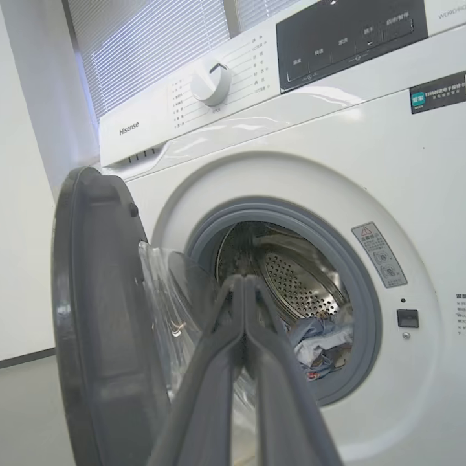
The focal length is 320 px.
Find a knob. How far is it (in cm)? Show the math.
Location: (212, 75)
Edges: (194, 74), (228, 91)
Span in the image = sqrt((228 - 194)^2 + (91 - 74)^2) = 38 px
Physical span: about 5.1 cm
Depth = focal length * physical span / span in the image = 320 * 5.1 / 38 = 42.9 cm
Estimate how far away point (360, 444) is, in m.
0.425
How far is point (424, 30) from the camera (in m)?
0.277
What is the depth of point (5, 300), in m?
1.390
